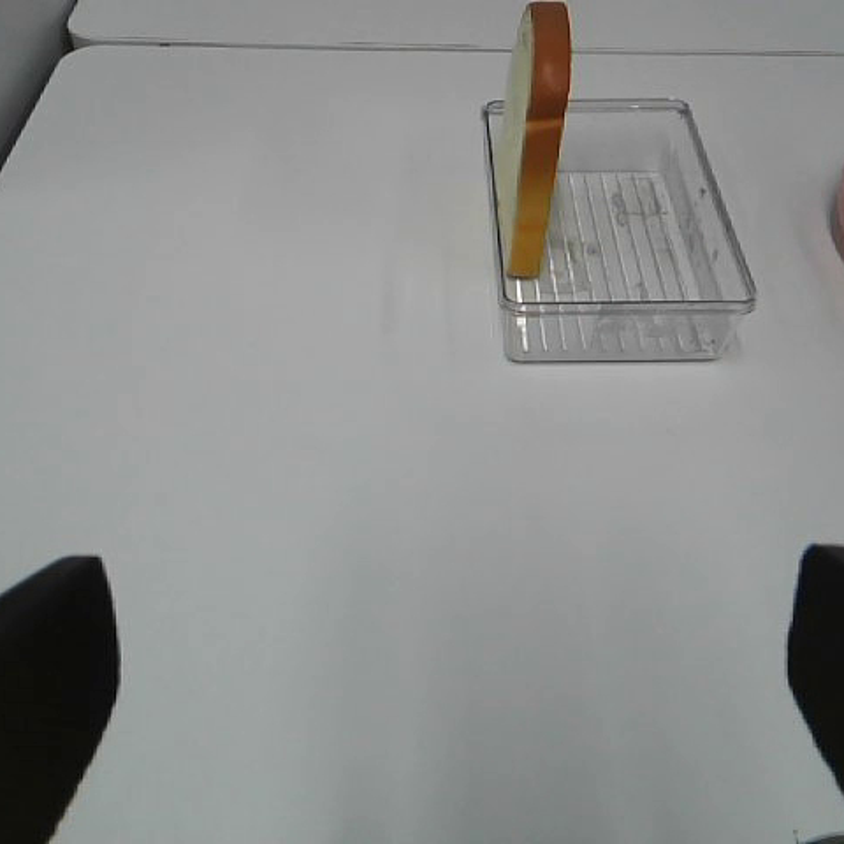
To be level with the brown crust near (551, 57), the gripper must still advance 14.5 in.
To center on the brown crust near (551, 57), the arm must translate right.
